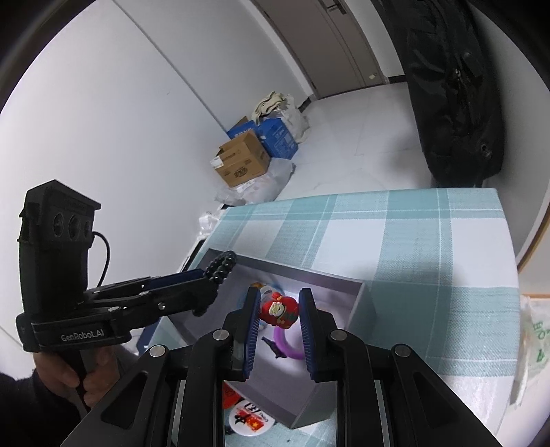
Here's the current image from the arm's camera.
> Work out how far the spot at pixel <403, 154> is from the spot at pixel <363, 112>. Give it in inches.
29.2 inches.
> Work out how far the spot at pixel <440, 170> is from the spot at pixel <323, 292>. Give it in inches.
13.6 inches.
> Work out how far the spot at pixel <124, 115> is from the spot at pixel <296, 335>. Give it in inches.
47.0 inches.
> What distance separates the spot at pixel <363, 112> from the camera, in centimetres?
133.4 centimetres.
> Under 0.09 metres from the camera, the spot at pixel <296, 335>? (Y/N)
N.
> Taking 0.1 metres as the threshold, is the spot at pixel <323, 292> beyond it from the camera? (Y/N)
Y.
